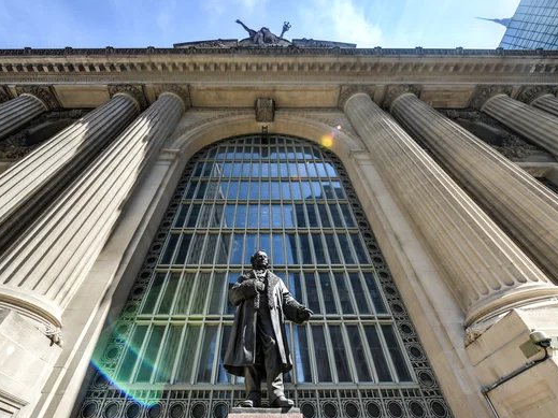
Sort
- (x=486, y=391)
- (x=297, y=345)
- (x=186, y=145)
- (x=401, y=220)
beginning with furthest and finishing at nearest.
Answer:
(x=186, y=145) > (x=401, y=220) > (x=297, y=345) > (x=486, y=391)

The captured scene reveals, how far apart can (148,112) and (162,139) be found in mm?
1621

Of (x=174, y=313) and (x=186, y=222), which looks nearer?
(x=174, y=313)

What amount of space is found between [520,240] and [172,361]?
8.01m

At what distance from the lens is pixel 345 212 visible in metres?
9.74

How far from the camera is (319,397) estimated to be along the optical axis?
17.1 ft

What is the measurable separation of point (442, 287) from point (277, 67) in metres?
12.0

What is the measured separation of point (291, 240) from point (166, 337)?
4.10 meters

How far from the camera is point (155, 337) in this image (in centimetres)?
612

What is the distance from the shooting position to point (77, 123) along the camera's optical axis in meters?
9.97

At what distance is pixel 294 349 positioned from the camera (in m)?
5.90

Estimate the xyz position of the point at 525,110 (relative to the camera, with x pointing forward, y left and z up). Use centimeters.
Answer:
(1234, -992, 399)

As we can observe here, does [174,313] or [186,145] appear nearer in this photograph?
[174,313]

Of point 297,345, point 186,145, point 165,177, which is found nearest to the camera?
point 297,345

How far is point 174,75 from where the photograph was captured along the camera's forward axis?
13.9 m

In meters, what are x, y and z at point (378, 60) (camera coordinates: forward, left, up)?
(13.99, -4.65, 6.93)

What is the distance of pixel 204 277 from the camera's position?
24.3 ft

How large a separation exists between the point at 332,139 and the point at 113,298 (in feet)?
33.5

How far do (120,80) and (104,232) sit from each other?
1046 centimetres

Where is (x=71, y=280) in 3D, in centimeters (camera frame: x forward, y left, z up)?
(507, 371, -128)

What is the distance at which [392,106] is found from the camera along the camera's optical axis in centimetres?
1389

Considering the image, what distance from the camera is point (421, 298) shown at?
621cm

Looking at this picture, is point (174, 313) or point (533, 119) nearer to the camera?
point (174, 313)
